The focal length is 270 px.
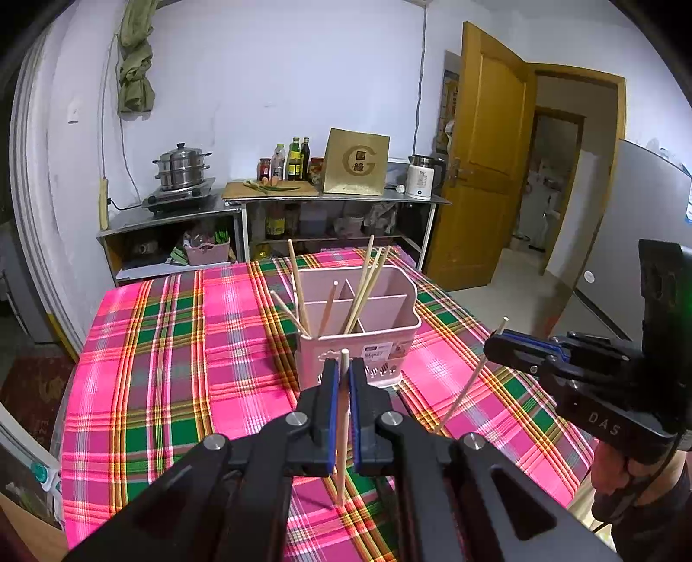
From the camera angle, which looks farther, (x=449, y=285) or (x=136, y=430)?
(x=449, y=285)

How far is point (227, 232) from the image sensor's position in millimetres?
1139

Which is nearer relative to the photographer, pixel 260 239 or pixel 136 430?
pixel 136 430

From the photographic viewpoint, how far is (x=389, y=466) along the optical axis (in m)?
0.07

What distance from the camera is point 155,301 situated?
459 mm

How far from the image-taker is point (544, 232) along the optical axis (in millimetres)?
3186

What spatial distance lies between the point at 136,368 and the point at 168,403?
0.10 meters

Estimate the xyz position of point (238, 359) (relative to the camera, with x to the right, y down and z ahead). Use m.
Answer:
(-0.159, 0.094, 0.377)

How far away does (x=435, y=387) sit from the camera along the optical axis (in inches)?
14.30

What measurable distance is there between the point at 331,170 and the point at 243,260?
1.944 feet

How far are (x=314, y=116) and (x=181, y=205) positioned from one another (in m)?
0.91

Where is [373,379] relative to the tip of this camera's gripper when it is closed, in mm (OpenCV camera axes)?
(43, 78, 222)

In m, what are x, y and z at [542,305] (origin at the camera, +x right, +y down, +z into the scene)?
(1.825, 0.079, 1.929)

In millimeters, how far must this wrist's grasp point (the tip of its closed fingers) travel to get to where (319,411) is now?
48

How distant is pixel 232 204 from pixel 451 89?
1.67m

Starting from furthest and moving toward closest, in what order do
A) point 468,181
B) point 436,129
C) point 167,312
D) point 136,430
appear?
point 436,129
point 468,181
point 167,312
point 136,430

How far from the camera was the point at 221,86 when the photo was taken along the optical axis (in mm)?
1014

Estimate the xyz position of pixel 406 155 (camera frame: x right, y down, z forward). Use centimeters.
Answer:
(44.3, -97.1, 160.8)

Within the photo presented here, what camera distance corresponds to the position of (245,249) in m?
1.19

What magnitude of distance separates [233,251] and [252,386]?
1012 millimetres

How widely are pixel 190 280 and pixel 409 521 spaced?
2.013 feet

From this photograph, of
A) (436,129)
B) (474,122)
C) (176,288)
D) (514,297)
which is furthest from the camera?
(514,297)

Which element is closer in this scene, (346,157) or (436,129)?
(346,157)

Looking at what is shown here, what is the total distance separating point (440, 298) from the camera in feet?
1.84

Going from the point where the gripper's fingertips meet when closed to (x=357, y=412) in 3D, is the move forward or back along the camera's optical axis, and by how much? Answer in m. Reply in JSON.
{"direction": "back", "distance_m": 0.046}

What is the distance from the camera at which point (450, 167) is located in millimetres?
1333

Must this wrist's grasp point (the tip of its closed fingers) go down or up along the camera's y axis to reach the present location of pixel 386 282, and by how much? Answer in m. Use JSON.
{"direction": "up", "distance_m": 0.056}
